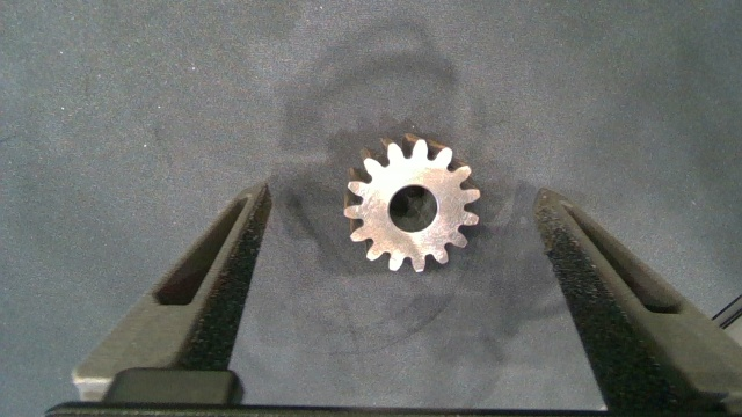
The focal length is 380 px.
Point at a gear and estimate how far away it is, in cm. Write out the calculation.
Position in the image: (406, 203)
Opposite edges: (409, 257), (415, 135)
Span in pixels = sqrt((415 - 409)^2 + (257 - 135)^2) = 122 px
Physical span ≈ 3.9 cm
Distance = focal length * physical span / span in pixels = 380 * 3.9 / 122 = 12.1 cm
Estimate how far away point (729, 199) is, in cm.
15.4
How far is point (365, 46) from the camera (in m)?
0.127
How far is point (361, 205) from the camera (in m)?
0.117
